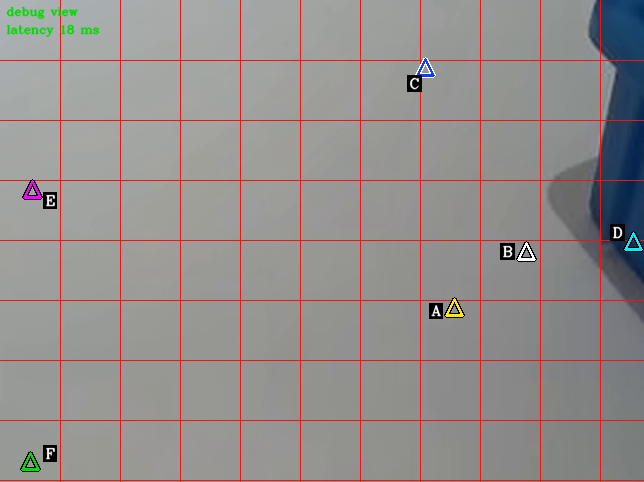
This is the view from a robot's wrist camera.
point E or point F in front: point F
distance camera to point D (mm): 267
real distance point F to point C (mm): 190
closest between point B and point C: point B
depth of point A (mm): 266
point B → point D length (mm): 31
